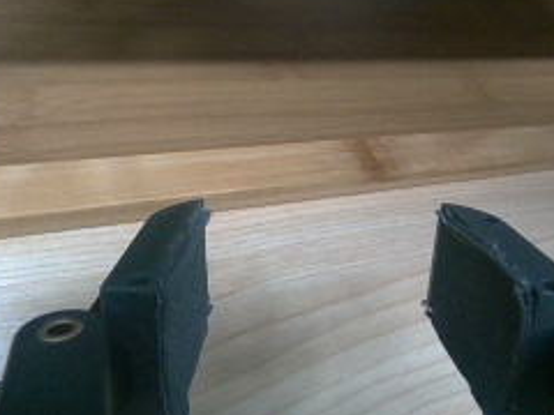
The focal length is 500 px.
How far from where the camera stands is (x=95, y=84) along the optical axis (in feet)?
0.625

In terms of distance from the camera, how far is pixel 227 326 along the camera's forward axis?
143 mm

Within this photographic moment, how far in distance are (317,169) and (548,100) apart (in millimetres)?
158

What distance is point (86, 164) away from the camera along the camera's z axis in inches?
6.24

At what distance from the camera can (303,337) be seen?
14.7 cm

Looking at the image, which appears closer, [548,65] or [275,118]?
[275,118]

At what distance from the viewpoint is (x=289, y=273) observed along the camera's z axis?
16.0 cm

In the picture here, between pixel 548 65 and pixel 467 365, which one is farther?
pixel 548 65

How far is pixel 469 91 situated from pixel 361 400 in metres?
0.176

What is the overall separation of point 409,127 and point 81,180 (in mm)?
138

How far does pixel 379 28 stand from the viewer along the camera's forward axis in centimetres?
27.1

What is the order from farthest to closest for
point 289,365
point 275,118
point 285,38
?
point 285,38, point 275,118, point 289,365

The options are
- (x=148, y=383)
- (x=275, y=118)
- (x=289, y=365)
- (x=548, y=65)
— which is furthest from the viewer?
(x=548, y=65)

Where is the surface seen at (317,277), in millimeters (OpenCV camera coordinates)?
(13, 23, 162)

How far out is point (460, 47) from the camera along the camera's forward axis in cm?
27.9

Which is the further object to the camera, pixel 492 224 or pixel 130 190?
pixel 130 190

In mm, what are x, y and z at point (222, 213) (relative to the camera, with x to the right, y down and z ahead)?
(-18, 2, 170)

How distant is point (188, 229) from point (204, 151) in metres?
0.095

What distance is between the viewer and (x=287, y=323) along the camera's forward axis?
0.148 metres

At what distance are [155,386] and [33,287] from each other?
81 mm

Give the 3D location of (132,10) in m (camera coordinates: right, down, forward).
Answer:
(-0.065, -0.089, 0.228)

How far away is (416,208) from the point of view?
194 millimetres

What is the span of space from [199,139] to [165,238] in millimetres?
104
